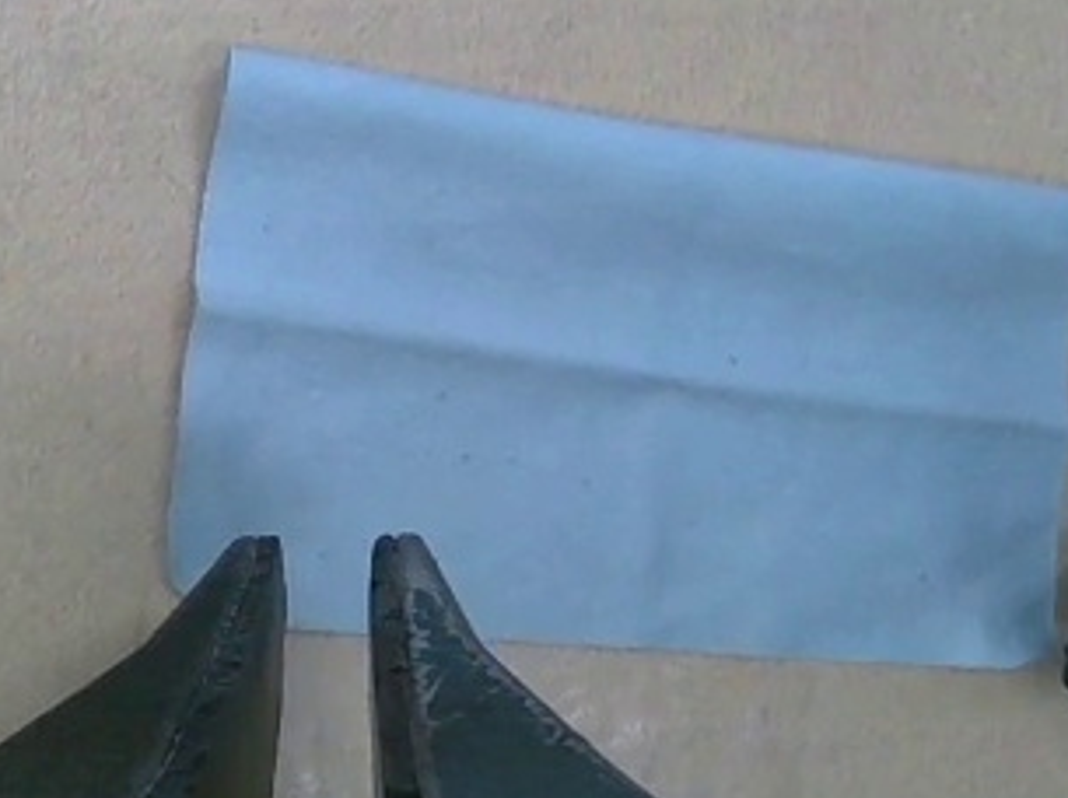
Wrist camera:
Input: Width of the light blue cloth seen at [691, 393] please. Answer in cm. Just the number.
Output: 7.0
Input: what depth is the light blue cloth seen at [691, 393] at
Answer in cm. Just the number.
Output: 18.9
